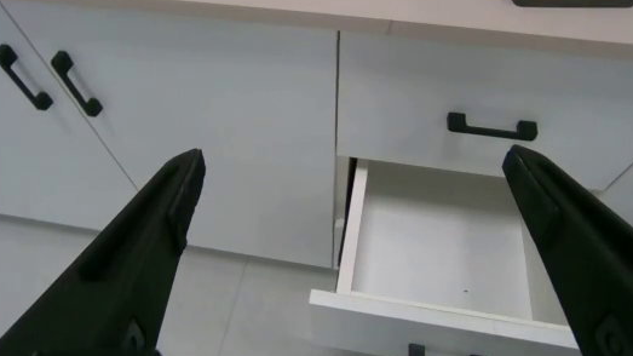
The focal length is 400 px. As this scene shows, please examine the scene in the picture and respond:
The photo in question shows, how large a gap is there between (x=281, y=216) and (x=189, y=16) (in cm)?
38.4

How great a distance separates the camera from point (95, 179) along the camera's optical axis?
72.2 cm

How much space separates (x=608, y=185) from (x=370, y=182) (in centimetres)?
35.3

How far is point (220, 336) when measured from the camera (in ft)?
2.84

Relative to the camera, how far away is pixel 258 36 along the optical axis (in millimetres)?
405

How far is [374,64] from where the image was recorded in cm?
40.7

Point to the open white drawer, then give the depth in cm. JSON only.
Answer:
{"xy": [442, 264], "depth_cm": 61.9}

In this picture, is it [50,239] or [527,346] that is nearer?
[527,346]

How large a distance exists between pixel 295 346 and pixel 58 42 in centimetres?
70.1

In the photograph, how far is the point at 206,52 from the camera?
17.11 inches

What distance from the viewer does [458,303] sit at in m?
0.58

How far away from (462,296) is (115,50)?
1.898 ft

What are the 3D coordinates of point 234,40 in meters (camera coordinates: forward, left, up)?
(0.415, 0.086, 0.144)

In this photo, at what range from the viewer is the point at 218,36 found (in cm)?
41.4

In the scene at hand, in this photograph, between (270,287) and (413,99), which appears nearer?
(413,99)

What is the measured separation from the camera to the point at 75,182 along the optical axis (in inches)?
29.18

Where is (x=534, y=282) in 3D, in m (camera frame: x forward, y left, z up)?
(0.584, -0.334, -0.161)
